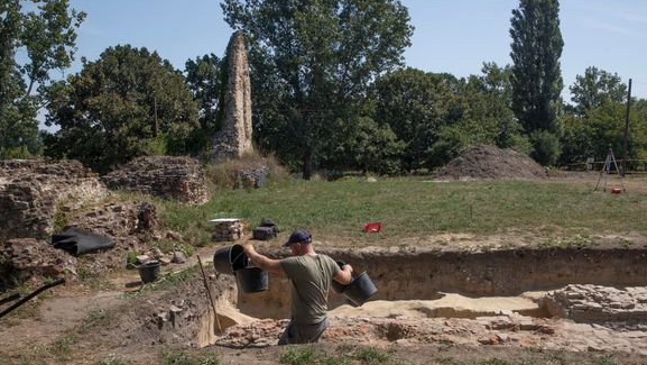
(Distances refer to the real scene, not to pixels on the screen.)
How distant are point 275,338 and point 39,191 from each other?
561 centimetres

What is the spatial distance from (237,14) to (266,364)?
29.7m

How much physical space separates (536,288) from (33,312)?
8999mm

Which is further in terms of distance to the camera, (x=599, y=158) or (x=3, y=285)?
(x=599, y=158)

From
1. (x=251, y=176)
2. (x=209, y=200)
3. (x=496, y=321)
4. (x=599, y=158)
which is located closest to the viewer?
(x=496, y=321)

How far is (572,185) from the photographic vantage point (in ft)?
70.4

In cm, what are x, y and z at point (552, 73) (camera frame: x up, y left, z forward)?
(936, -1968, 4278)

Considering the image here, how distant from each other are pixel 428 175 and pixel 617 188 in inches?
572

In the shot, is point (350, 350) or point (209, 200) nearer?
point (350, 350)

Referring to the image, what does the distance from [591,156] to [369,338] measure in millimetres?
43544

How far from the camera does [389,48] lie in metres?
31.1

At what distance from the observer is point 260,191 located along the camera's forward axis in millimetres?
20384

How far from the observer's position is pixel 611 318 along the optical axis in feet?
25.7

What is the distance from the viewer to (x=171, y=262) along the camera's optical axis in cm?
1053

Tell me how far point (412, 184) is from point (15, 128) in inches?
766

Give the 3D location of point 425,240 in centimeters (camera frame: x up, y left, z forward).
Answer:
(-131, -229, 1121)

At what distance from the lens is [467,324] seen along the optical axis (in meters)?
7.37

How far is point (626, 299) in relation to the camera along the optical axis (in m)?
8.12

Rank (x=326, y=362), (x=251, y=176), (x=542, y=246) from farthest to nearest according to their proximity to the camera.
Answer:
(x=251, y=176), (x=542, y=246), (x=326, y=362)

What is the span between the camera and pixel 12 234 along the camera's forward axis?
942cm

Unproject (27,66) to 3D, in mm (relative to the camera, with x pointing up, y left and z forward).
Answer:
(5681, 14569, 25858)

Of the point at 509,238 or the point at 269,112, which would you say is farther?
the point at 269,112

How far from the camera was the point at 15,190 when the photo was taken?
30.9 feet
